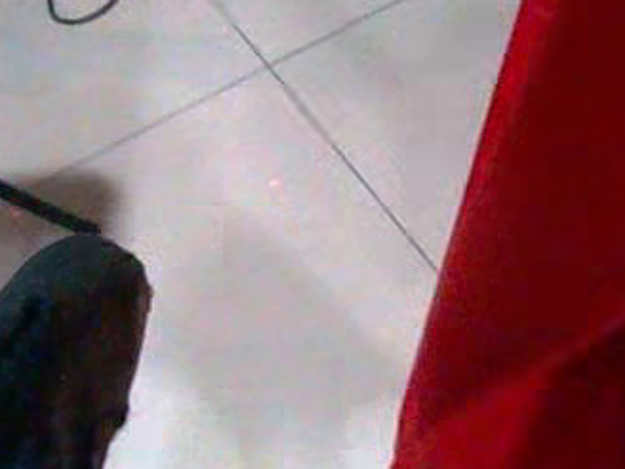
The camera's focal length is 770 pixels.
**Does the camera see the surface at (61, 412) at a greater distance than the surface at (248, 298)? (yes/no)**
no

**Estimate depth: the surface at (8, 107).**
The depth is 103.9 centimeters.

**How long would a straight line from the surface at (14, 212) to the surface at (185, 407) be?**
Around 35.0 centimeters, point to point.

**i need the depth for the surface at (14, 212)**
The surface at (14, 212) sits about 96.2 centimeters away.

